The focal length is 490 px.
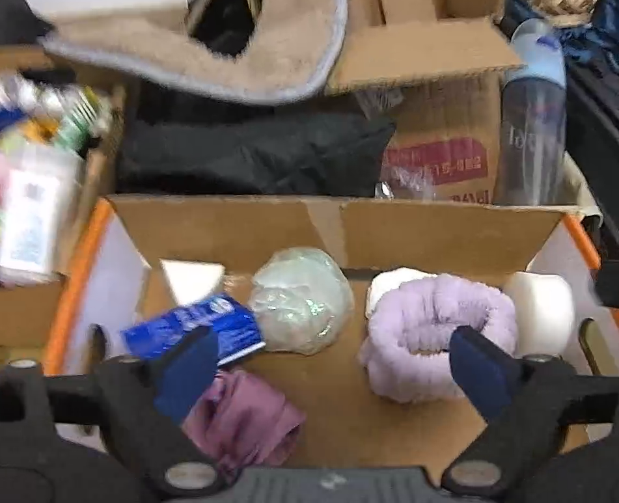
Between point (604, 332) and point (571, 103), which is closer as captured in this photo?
point (604, 332)

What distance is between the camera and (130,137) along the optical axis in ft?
1.162

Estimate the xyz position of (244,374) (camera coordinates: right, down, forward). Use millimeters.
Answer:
(-34, 64, 246)

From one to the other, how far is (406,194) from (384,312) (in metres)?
0.187

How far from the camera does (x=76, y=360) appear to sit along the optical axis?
0.228 meters

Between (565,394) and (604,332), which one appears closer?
(565,394)

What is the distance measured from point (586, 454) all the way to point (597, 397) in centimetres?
2.6

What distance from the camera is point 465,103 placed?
1.447 ft

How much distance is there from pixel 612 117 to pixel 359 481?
1.637ft

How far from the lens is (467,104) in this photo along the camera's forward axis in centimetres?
44.2

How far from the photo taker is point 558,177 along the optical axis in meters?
0.433

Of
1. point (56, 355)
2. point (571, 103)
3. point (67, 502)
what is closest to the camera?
point (67, 502)

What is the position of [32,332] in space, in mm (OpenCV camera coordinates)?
(-179, 55, 275)

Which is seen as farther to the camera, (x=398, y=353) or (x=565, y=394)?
(x=398, y=353)

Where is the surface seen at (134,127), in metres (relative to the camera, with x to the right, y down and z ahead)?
(-0.141, -0.097, 0.364)

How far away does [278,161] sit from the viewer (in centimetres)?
32.4

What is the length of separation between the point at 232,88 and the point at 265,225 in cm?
10.9

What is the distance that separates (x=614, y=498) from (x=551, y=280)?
269 millimetres

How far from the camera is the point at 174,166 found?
0.329 meters

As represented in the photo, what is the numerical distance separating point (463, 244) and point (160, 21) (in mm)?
566

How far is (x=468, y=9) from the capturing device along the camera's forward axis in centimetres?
48.8

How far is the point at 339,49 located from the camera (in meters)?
0.370

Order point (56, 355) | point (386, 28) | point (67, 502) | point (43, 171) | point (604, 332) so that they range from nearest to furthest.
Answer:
point (67, 502)
point (56, 355)
point (43, 171)
point (604, 332)
point (386, 28)
